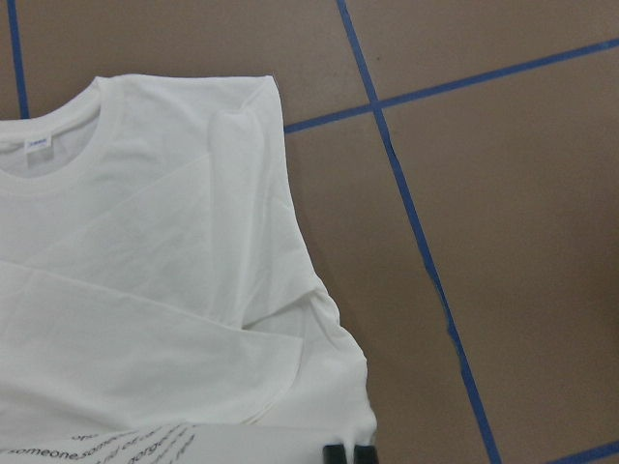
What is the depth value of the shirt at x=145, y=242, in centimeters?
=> Roughly 47.3 centimeters.
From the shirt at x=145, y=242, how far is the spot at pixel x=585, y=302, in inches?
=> Around 17.9 inches.
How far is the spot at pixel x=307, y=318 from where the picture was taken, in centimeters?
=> I'd estimate 44.0 centimeters.
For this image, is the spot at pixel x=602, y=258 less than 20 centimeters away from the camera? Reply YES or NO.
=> NO
